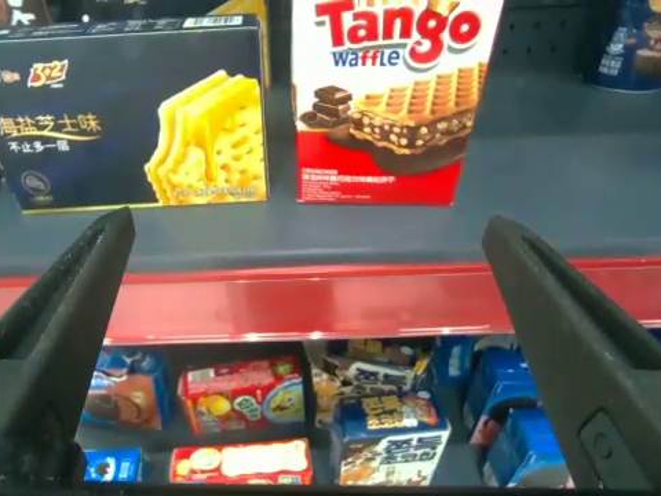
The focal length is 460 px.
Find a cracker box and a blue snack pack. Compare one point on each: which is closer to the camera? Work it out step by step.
Cracker box: pixel (390, 55), depth ≈ 23.1 cm
Blue snack pack: pixel (112, 463), depth ≈ 49.0 cm
Depths: 23.1 < 49.0
Answer: cracker box
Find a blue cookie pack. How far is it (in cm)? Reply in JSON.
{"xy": [525, 463], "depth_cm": 47.0}
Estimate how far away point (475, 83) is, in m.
0.24
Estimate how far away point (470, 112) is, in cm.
24.9
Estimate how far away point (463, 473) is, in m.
0.56
